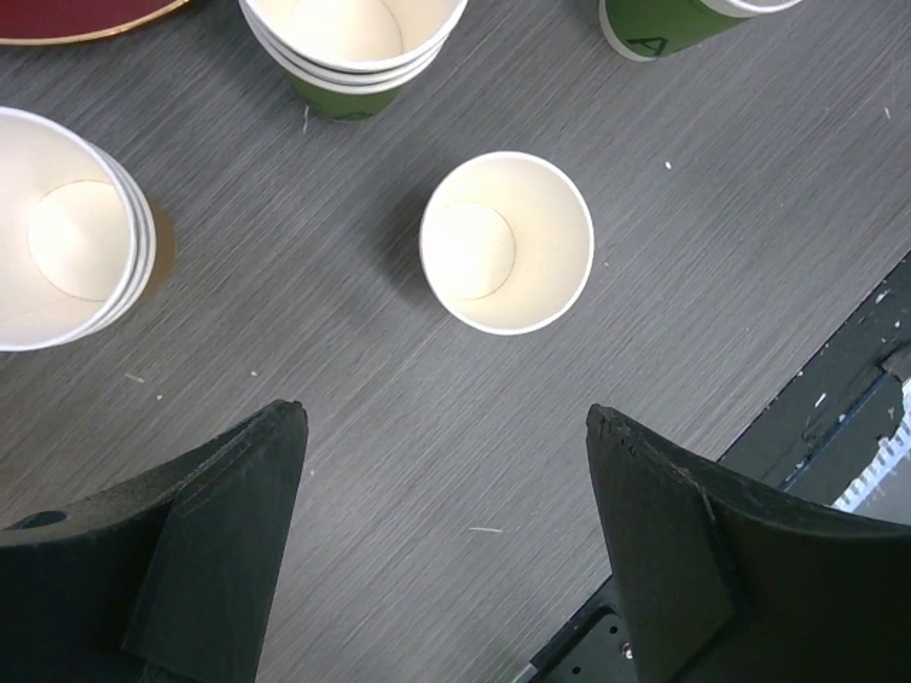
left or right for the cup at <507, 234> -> Right, judging by the image.
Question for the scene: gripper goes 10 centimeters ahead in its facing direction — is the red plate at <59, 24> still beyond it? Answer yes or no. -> yes
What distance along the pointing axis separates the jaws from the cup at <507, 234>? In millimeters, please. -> 202 millimeters more.
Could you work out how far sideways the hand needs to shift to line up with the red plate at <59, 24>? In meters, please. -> Approximately 0.203 meters to the left.
